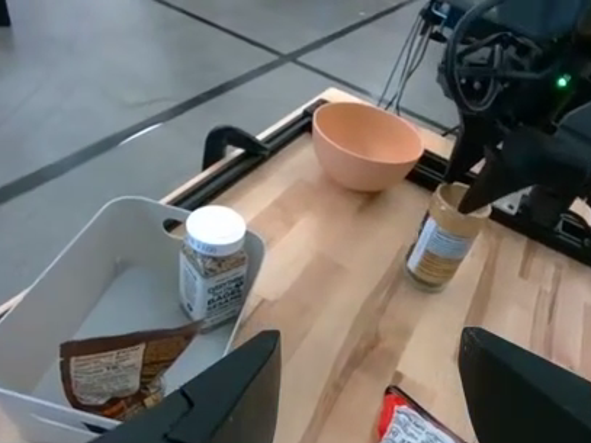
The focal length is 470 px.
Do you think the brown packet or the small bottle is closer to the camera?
The brown packet

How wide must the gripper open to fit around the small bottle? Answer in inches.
2.1 inches

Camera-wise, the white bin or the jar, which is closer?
The white bin

